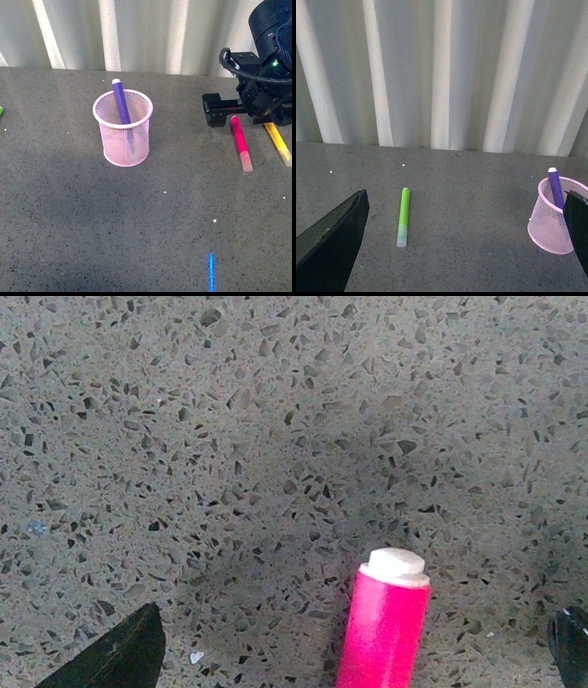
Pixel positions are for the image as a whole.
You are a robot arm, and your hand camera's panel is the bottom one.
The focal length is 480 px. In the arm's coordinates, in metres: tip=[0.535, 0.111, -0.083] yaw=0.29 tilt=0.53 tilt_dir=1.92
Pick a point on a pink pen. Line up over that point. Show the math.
Pink pen: pixel (375, 675)
Spot straight below the gripper: (346, 619)
Error right in the image ≈ 0.006 m
Error up in the image ≈ -0.010 m
Image right, in the arm's axes = (cos(yaw), sin(yaw)) = (cos(0.29), sin(0.29)) = (0.958, 0.286)
Image up, in the arm's axes = (-sin(yaw), cos(yaw)) = (-0.286, 0.958)
Move = error right × image right + error up × image up = 0.006 × (0.958, 0.286) + (-0.010) × (-0.286, 0.958) = (0.009, -0.008) m
New position = tip + move = (0.535, 0.111) + (0.009, -0.008) = (0.544, 0.103) m
Distance to move = √(0.009² + (-0.008)²) = 0.012 m
Lined up to begin with (within 0.02 m)? 0.012 < 0.02, so yes
